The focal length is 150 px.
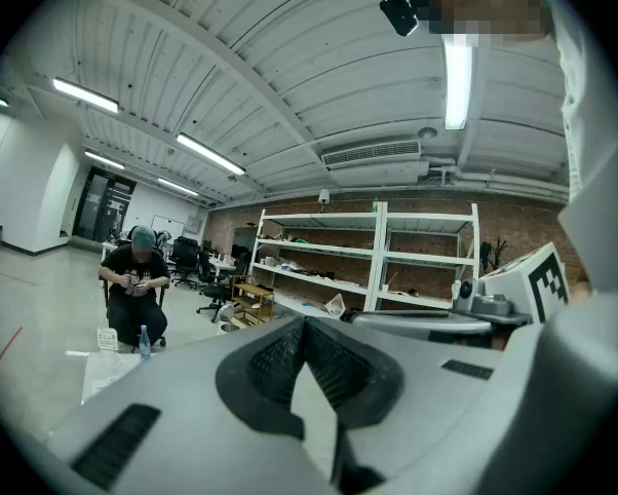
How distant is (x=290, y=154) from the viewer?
93.56 inches

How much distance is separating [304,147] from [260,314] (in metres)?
2.318

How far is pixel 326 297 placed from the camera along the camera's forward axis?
8.176ft

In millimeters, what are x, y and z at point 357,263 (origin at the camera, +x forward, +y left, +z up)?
(2322, -746, -246)

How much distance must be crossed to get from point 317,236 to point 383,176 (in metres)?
1.463

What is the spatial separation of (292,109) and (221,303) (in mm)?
3222

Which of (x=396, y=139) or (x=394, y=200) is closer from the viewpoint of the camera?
(x=396, y=139)

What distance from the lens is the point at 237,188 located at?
407.7 centimetres

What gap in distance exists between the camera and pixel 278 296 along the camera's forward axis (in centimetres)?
236.0

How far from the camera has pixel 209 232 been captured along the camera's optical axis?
528.3 centimetres

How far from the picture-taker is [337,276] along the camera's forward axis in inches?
97.03

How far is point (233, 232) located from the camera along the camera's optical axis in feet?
14.343

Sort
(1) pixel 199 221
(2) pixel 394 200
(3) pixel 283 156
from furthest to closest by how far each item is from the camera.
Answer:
(1) pixel 199 221 > (3) pixel 283 156 > (2) pixel 394 200

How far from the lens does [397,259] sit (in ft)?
6.246

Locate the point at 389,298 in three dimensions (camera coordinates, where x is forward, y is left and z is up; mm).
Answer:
(1444, -815, -517)

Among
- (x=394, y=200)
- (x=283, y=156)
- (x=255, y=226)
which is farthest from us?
(x=255, y=226)

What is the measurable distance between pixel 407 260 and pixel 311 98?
7.379 feet

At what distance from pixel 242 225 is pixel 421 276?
4.244 meters

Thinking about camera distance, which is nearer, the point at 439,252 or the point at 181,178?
the point at 439,252

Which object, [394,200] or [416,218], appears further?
[394,200]

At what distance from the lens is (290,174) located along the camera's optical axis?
9.838 feet

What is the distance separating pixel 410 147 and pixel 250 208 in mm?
3882

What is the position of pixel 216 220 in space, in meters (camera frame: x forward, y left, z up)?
(5.209, 3.463, 1.005)
